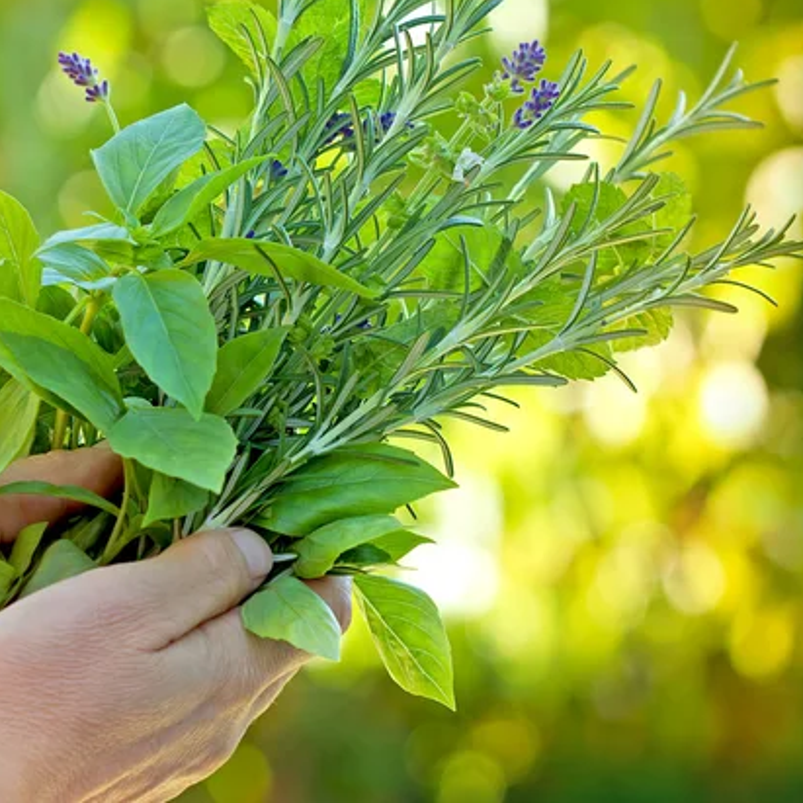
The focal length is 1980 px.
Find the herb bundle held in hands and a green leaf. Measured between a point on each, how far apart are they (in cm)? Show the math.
Herb bundle held in hands: pixel (270, 297), depth ≈ 52.9 cm
Green leaf: pixel (348, 489), depth ≈ 50.0 cm
Gap across the image ≈ 5.2 cm
Depth gap = 52.9 - 50.0 = 2.9 cm
Total distance = √(gap across the image² + depth gap²) = √(5.2² + 2.9²) = 6.0 cm
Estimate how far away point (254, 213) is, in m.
0.514
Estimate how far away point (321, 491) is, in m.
0.505
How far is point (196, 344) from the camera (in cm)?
45.0
